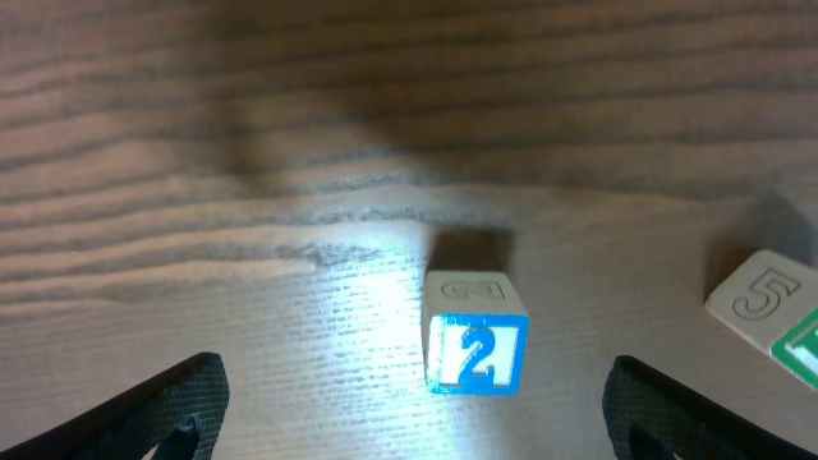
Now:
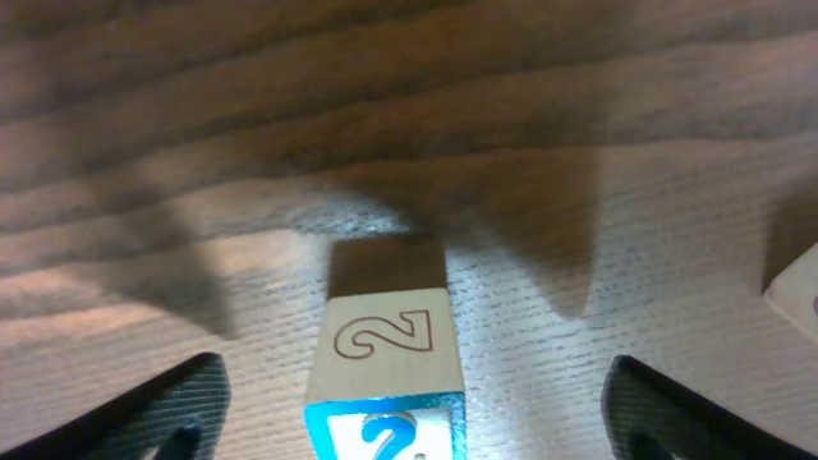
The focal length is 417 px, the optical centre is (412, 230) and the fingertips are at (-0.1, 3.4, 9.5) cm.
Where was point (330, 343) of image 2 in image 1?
[438, 290]
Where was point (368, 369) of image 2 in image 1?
[466, 303]
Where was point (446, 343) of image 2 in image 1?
[512, 296]
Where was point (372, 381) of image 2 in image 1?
[471, 308]
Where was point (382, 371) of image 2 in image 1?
[476, 304]
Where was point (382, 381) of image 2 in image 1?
[478, 308]
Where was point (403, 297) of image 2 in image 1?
[480, 274]
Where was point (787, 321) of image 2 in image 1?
[722, 323]
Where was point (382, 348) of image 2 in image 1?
[473, 295]
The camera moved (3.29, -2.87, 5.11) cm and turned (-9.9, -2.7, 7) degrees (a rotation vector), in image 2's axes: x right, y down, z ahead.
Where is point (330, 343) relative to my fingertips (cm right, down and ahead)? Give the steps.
Match in image 1: (438, 290)
Lens distortion: small
Without the rotation = (438, 290) rotated by (9.9, 2.7, -7) degrees = (460, 213)
Disparity in x = 460 - 330 = 130 px
Pixels from centre = 460 - 412 = 48 px
Depth = (focal length * move right - pixels from centre * move ahead) / disparity = (417 * 3.29 - 48 * 5.11) / 130 = (1371.93 - 245.28) / 130 = 1126.65 / 130 = 8.7 cm
Right of the camera = (x - centre x) * depth / focal length = (330 - 412) * 8.7 / 417 = -1.7 cm
Down from the camera = (y - centre y) * depth / focal length = (343 - 230) * 8.7 / 417 = 2.4 cm
From the fingertips = (right, down, depth) - fingertips = (-1.7, 2.4, 8.7) - (-0.1, 3.4, 9.5) = (-1.6, -1.0, -0.8) cm
Between the fingers? maybe
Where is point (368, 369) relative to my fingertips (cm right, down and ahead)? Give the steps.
Match in image 1: (466, 303)
Lens distortion: small
Without the rotation = (466, 303) rotated by (9.9, 2.7, -7) degrees = (489, 222)
Disparity in y = 222 - 369 = -147 px
Pixels from centre = 222 - 230 = -8 px
Depth = (focal length * move down - pixels from centre * move ahead) / disparity = (417 * (-2.87) - (-8) * 5.11) / (-147) = (-1196.79 - (-40.88)) / (-147) = -1155.91 / (-147) = 7.9 cm
Right of the camera = (x - centre x) * depth / focal length = (368 - 412) * 7.9 / 417 = -0.8 cm
Down from the camera = (y - centre y) * depth / focal length = (369 - 230) * 7.9 / 417 = 2.6 cm
From the fingertips = (right, down, depth) - fingertips = (-0.8, 2.6, 7.9) - (-0.1, 3.4, 9.5) = (-0.7, -0.8, -1.6) cm
Between the fingers? maybe
